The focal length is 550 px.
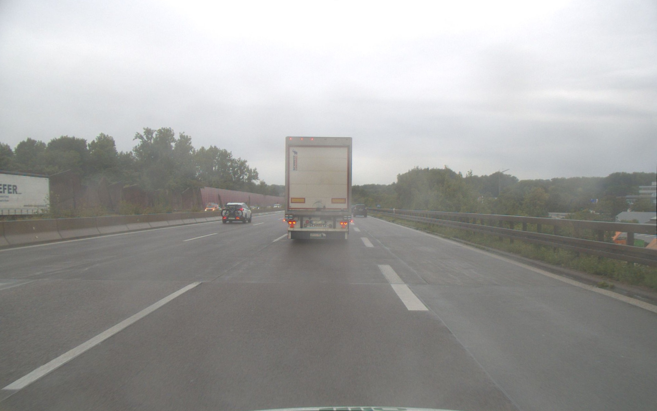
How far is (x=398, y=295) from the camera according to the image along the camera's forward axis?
9329 millimetres

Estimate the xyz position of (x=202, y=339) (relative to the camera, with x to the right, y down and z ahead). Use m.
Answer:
(-1.47, 1.46, 6.17)

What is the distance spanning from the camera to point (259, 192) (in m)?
20.3

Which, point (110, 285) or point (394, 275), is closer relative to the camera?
point (110, 285)

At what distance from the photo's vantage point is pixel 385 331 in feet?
22.0

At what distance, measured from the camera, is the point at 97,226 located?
25.0 metres

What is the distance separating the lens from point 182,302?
837 cm

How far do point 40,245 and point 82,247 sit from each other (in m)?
2.12

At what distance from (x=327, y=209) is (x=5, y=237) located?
10.9 meters

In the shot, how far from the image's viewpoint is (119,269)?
12592 mm

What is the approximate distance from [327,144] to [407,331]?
46.8 ft

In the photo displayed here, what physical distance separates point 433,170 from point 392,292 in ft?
232

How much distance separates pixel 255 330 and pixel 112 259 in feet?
31.2

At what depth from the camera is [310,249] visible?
18.5m

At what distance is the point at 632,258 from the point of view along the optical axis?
35.9ft

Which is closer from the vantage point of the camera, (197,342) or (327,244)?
(197,342)

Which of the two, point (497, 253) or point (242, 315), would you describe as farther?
point (497, 253)

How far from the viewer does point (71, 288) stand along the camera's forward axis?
9.78 m

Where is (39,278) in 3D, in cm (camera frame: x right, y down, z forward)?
(-586, 144, 1099)

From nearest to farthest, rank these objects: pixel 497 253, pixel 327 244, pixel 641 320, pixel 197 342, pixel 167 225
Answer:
pixel 197 342 → pixel 641 320 → pixel 497 253 → pixel 327 244 → pixel 167 225

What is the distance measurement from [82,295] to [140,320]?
2.49 m

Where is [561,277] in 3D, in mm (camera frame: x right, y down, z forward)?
(4896, 1546, 11898)

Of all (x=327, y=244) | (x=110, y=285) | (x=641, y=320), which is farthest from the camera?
(x=327, y=244)
